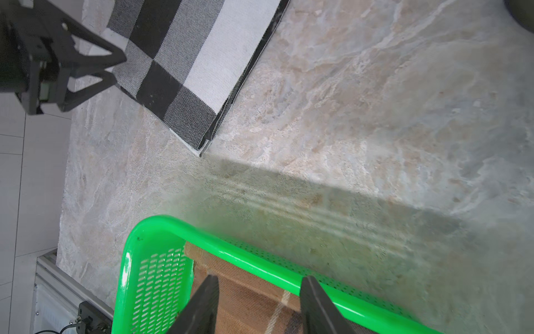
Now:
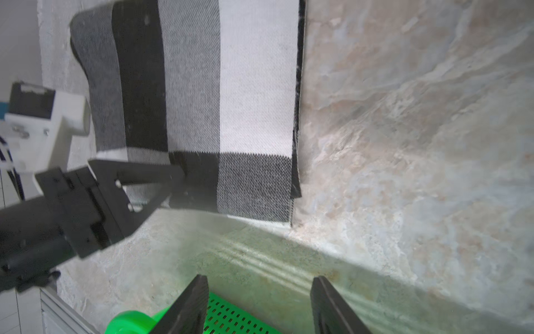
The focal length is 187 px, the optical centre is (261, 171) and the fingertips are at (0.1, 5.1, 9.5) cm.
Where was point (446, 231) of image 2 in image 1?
[396, 151]
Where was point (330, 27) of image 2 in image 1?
[314, 16]
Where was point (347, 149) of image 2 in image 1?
[327, 98]
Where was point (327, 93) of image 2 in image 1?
[313, 59]
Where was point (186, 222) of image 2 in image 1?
[196, 172]
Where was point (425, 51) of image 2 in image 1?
[376, 29]
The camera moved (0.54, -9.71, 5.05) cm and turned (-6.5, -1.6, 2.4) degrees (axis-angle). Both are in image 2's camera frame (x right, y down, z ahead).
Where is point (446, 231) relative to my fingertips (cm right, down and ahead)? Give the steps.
Match in image 1: (396, 151)
Lens distortion: small
With the camera's turn undone = (396, 151) rotated by (6.5, 1.6, -2.4) degrees = (406, 122)
Disparity in y = 122 - 231 = -109 px
Pixels from centre = 122 - 171 = -49 px
Depth = (focal length * move down - pixels from centre * move ahead) / disparity = (187 * (-9.71) - (-49) * 5.05) / (-109) = (-1815.77 - (-247.45)) / (-109) = -1568.32 / (-109) = 14.4 cm
Right of the camera ≈ 14.3 cm
Down from the camera ≈ 4.4 cm
Offset = (right, down, depth) - fingertips = (14.3, 4.4, 14.4) - (0.1, 5.1, 9.5) = (14.2, -0.7, 4.9) cm
Would closing now pinch that exact spot? no
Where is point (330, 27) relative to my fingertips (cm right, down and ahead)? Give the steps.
Match in image 1: (314, 16)
Lens distortion: small, but non-square pixels can throw off triangulation
Depth ≈ 16.8 cm
Right of the camera ≈ 6.2 cm
Down from the camera ≈ -12.0 cm
Offset = (right, down, depth) - fingertips = (6.2, -12.0, 16.8) - (0.1, 5.1, 9.5) = (6.1, -17.1, 7.3) cm
Would closing now pinch that exact spot? no
